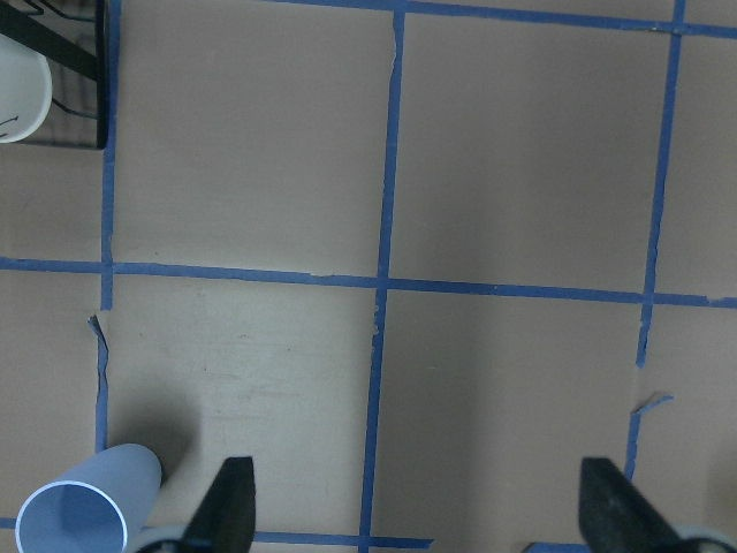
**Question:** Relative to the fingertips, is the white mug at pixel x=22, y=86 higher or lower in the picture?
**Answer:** Higher

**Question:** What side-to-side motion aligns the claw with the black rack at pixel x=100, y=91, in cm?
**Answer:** Left 24 centimetres

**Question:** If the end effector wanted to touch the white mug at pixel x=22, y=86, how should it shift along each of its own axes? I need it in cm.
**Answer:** Left 25 centimetres / up 16 centimetres / forward 22 centimetres

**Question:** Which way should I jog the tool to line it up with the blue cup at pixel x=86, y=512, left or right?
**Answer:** Left

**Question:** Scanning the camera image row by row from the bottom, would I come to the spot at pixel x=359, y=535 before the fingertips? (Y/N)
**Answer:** Y

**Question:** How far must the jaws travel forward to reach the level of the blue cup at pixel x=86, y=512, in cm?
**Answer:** 26 centimetres

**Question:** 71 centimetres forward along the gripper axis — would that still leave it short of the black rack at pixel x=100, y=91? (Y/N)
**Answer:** N

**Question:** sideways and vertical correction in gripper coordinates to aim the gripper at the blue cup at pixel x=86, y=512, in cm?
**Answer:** Left 25 centimetres / down 17 centimetres

